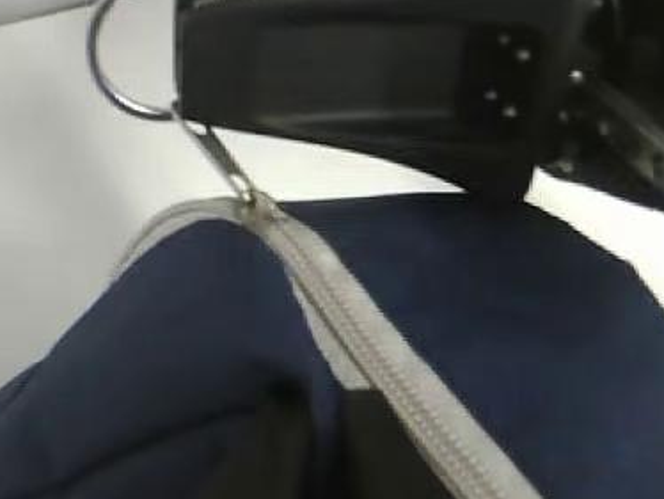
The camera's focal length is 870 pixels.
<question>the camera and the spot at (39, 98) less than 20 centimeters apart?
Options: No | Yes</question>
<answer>No</answer>
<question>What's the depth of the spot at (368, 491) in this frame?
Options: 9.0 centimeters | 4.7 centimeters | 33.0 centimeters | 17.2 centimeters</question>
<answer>9.0 centimeters</answer>
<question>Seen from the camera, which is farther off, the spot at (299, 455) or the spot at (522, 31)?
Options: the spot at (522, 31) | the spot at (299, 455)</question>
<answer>the spot at (522, 31)</answer>
